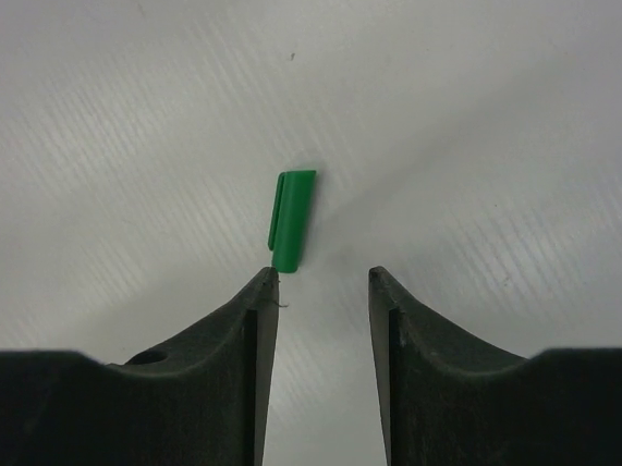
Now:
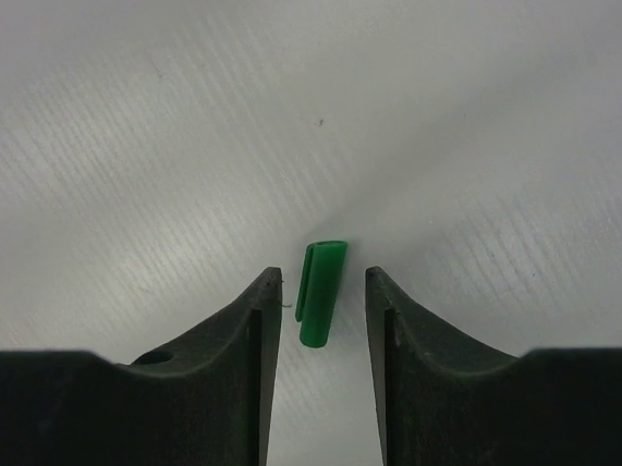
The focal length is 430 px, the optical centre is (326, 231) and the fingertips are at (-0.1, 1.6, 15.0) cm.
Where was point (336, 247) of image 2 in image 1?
[308, 174]
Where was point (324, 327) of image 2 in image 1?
[296, 252]
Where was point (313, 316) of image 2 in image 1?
[285, 245]
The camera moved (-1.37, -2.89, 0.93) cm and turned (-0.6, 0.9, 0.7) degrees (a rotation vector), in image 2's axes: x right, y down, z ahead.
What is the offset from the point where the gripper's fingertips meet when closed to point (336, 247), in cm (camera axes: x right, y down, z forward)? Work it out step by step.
Match in image 1: (308, 174)
Lens distortion: small
Corrected for the turn = (308, 174) rotated by (0.6, -0.9, -0.7) degrees = (300, 170)
Parallax in y = 170 - 247 = -77 px
Pixels from centre = 170 - 231 = -61 px
Depth = (focal length * move down - pixels from centre * move ahead) / parallax = (430 * (-2.89) - (-61) * 0.93) / (-77) = (-1242.7 - (-56.73)) / (-77) = -1185.97 / (-77) = 15.4 cm
Right of the camera = (x - centre x) * depth / focal length = (336 - 326) * 15.4 / 430 = 0.4 cm
Down from the camera = (y - centre y) * depth / focal length = (247 - 231) * 15.4 / 430 = 0.6 cm
Offset = (right, down, depth) - fingertips = (0.4, 0.6, 15.4) - (-0.1, 1.6, 15.0) = (0.5, -1.0, 0.4) cm
Between the fingers? maybe
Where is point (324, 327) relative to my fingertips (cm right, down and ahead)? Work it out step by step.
Match in image 1: (296, 252)
Lens distortion: small
Corrected for the turn = (296, 252) rotated by (0.6, -0.9, -0.7) degrees = (289, 248)
Parallax in y = 248 - 327 = -79 px
Pixels from centre = 248 - 231 = 17 px
Depth = (focal length * move down - pixels from centre * move ahead) / parallax = (430 * (-2.89) - 17 * 0.93) / (-79) = (-1242.7 - 15.81) / (-79) = -1258.51 / (-79) = 15.9 cm
Right of the camera = (x - centre x) * depth / focal length = (324 - 326) * 15.9 / 430 = -0.1 cm
Down from the camera = (y - centre y) * depth / focal length = (327 - 231) * 15.9 / 430 = 3.5 cm
Offset = (right, down, depth) - fingertips = (-0.1, 3.5, 15.9) - (-0.1, 1.6, 15.0) = (0.0, 1.9, 0.9) cm
Between the fingers? no
